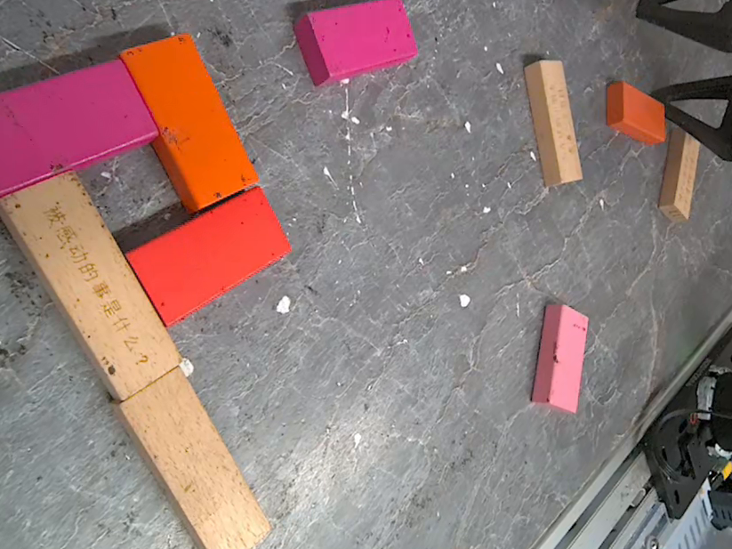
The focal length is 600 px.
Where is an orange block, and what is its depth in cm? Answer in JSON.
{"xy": [199, 147], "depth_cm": 23.6}
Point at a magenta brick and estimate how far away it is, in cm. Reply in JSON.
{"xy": [353, 39], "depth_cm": 28.7}
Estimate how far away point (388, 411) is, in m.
0.30
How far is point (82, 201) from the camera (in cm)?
20.9
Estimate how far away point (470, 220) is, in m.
0.35
